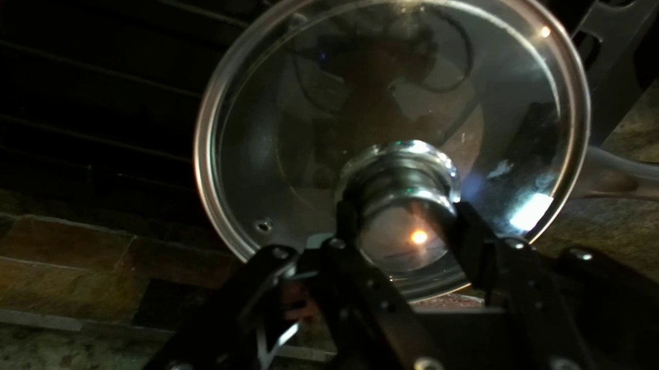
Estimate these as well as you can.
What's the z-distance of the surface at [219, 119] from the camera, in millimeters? 161 mm
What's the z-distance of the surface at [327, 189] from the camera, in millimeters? 184 mm
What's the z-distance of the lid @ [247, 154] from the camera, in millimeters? 174 mm
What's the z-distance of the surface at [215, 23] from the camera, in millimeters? 225 mm
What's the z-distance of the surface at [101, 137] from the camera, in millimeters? 252 mm
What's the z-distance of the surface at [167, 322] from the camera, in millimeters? 317 mm
